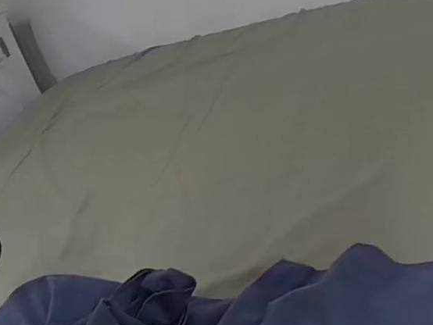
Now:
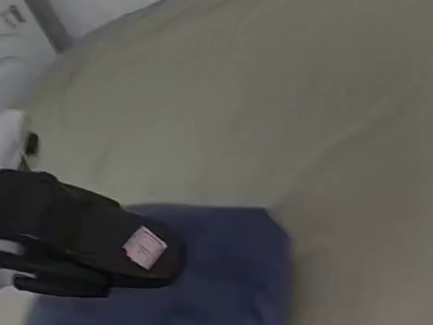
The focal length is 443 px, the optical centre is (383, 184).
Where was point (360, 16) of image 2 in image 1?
[344, 83]
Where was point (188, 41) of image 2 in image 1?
[174, 95]
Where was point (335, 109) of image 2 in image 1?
[318, 174]
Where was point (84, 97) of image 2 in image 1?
[67, 140]
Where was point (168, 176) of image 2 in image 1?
[151, 229]
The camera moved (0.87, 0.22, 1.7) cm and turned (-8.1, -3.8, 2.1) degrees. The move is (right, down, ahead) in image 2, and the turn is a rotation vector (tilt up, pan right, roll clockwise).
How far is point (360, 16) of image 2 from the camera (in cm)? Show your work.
Match in image 1: (344, 83)
Lens distortion: too large to triangulate
Depth ≈ 56.7 cm
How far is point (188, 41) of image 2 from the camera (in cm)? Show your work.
Match in image 1: (174, 95)
Lens distortion: too large to triangulate
Depth ≈ 71.9 cm
